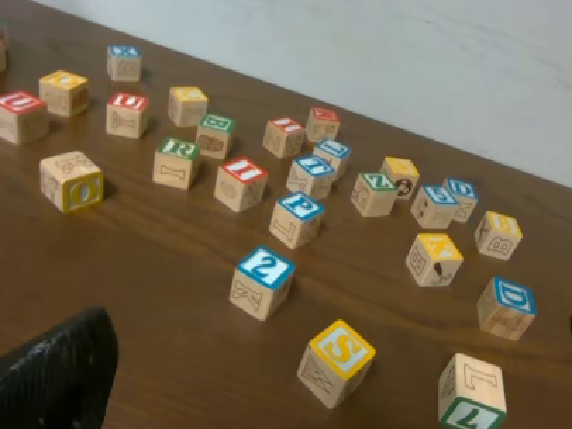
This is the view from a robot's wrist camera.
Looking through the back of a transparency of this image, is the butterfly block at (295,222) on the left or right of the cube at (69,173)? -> Left
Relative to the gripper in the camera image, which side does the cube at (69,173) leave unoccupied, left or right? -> Right
